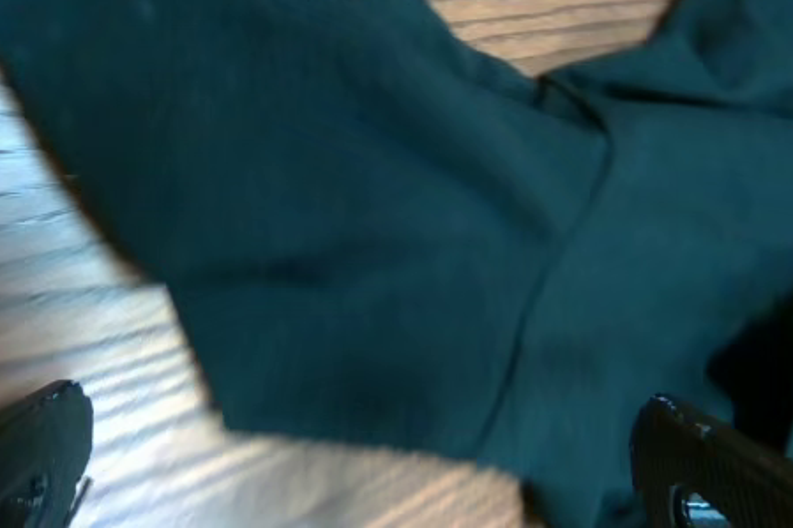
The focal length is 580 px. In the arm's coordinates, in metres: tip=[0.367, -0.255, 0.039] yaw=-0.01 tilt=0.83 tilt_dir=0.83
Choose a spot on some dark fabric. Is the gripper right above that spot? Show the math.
Dark fabric: pixel (467, 248)
Where the gripper would land: (236, 374)
Offset right in the image ≈ 0.069 m
Offset up in the image ≈ 0.032 m
Image right, in the arm's axes = (cos(yaw), sin(yaw)) = (cos(-0.01), sin(-0.01)) = (1.000, -0.010)
Image up, in the arm's axes = (-sin(yaw), cos(yaw)) = (0.010, 1.000)
Move = offset right * image right + offset up * image up = 0.069 * (1.000, -0.010) + 0.032 * (0.010, 1.000) = (0.069, 0.031) m
New position = tip + move = (0.367, -0.255) + (0.069, 0.031) = (0.436, -0.224) m
Distance to move = sqrt(0.069^2 + 0.031^2) = 0.076 m
Lined up (within 0.02 m)? 0.076 >= 0.02, so no
